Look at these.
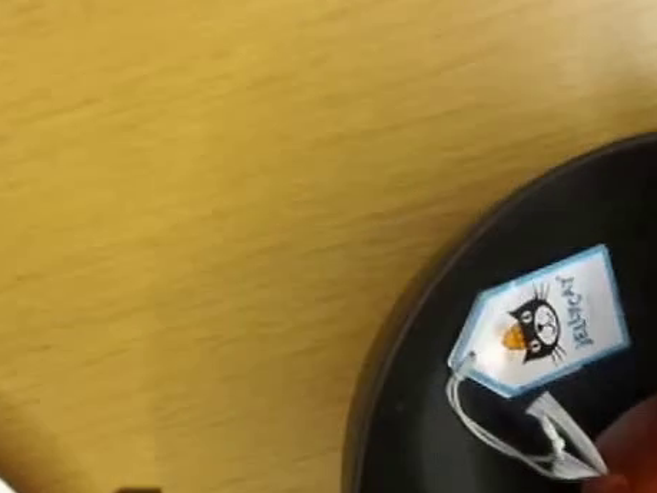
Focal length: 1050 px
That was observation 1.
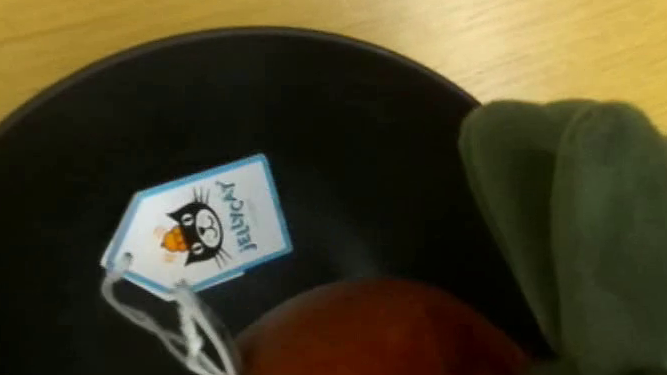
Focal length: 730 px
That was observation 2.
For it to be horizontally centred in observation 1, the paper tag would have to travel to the left.
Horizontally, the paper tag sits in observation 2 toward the left.
